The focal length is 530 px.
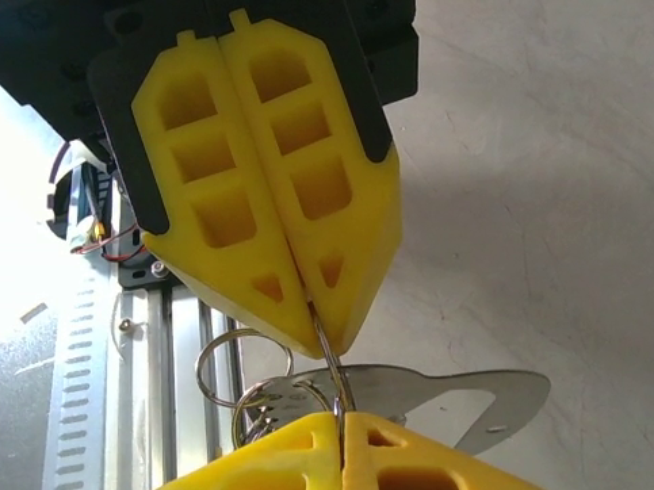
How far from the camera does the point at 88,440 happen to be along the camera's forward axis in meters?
0.361

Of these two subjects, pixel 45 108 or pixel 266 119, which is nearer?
pixel 266 119

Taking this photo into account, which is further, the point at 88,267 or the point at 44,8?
the point at 88,267

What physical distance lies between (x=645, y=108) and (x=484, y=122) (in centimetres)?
14.8

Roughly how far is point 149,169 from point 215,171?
0.041 feet

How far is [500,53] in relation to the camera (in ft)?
1.722

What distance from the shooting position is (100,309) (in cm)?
41.1

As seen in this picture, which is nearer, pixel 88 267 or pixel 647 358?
pixel 647 358

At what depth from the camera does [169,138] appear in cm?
10.1

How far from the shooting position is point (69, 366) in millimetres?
389

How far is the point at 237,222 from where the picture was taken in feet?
0.339

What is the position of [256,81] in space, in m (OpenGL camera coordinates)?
(-0.014, 0.032, -0.104)

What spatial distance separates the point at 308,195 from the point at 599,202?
39.8cm

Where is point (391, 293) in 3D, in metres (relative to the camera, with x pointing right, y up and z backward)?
(0.049, -0.036, -0.402)

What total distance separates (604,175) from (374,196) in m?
0.412

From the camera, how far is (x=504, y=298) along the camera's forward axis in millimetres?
393

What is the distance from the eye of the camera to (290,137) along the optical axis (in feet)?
0.340
